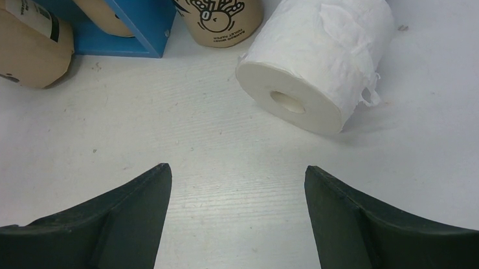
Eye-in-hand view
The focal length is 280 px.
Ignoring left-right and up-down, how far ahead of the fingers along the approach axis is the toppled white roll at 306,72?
That'd be 8.7 centimetres.
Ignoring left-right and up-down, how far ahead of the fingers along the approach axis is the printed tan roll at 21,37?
That'd be 21.2 centimetres.
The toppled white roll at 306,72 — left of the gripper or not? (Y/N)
N
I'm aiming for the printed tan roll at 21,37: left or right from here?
The printed tan roll at 21,37? left.
